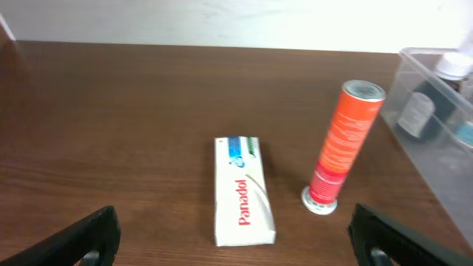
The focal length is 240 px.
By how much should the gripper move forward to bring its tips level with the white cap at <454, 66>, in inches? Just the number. 7.7
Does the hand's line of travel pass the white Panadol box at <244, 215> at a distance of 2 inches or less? no
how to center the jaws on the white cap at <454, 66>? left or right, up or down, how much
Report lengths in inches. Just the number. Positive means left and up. -9.4, 0.9
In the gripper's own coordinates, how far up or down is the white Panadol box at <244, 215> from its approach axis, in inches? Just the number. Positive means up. -3.4
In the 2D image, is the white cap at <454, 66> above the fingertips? yes
